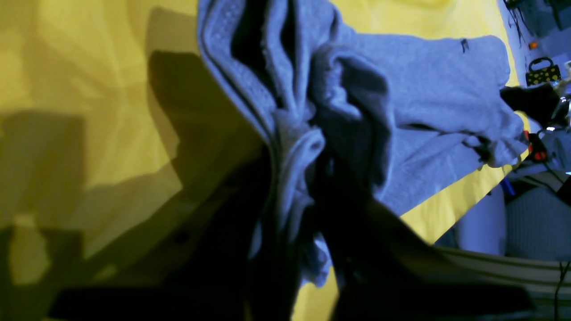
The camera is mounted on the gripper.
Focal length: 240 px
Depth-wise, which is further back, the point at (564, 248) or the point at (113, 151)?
point at (564, 248)
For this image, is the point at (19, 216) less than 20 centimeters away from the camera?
yes
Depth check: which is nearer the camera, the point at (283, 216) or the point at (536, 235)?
point at (283, 216)
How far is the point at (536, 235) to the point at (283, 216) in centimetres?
155.9
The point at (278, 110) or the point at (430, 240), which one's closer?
point at (278, 110)
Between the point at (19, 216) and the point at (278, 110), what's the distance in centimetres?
11.2
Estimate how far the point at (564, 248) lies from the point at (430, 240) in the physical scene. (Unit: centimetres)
129.2
